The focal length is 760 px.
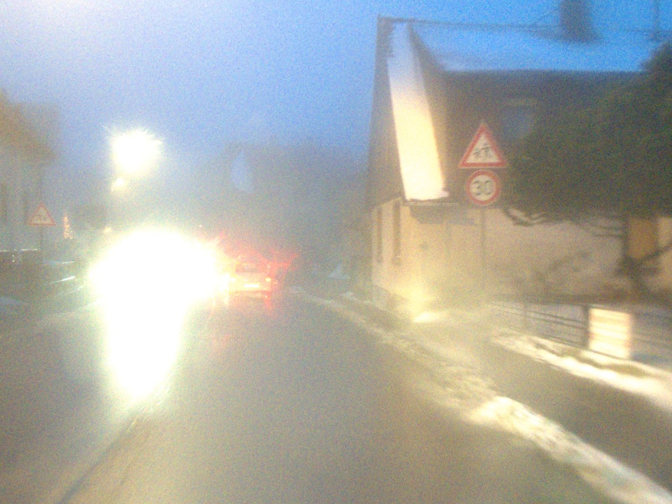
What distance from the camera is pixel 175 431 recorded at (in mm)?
6876

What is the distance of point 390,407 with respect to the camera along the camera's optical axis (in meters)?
7.63

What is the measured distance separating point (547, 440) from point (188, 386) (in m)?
4.55

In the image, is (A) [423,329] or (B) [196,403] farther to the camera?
(A) [423,329]

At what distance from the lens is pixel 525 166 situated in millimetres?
11244

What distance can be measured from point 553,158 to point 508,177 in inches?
46.8

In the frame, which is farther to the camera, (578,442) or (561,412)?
(561,412)

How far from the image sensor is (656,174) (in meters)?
9.79

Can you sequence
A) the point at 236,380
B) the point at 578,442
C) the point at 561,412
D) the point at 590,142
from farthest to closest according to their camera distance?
the point at 590,142
the point at 236,380
the point at 561,412
the point at 578,442

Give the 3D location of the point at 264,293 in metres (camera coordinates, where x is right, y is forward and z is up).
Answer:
(-2.51, 26.59, -1.40)

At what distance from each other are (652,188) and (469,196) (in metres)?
3.86

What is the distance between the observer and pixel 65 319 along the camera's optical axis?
60.0ft

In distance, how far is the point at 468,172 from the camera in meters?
13.2

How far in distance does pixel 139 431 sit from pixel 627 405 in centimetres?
456

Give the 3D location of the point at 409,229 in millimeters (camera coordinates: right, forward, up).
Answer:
(1620, 16691, 476)

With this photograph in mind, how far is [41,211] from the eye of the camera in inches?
904

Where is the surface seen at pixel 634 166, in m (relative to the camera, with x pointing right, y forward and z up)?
(3.86, 9.71, 1.06)

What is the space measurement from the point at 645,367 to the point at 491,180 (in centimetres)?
559

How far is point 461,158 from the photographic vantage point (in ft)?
43.2

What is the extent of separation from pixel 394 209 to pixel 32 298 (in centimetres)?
1151

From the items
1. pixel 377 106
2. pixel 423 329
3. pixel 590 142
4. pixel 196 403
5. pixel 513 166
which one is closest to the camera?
pixel 196 403

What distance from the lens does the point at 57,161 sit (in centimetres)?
2306

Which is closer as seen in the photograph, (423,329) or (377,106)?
(423,329)
